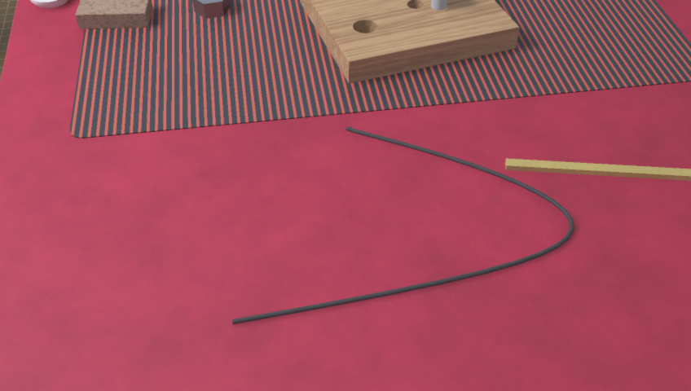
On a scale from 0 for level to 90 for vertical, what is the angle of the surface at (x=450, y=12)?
~0 deg.
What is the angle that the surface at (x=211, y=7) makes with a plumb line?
~1 deg.
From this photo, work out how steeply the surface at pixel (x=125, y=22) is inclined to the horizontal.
~90 deg.
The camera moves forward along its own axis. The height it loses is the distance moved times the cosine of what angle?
~46 deg.
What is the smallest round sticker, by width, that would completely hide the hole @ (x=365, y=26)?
~0.028 metres.
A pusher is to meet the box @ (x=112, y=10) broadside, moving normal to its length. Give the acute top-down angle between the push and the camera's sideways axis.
~87 deg.
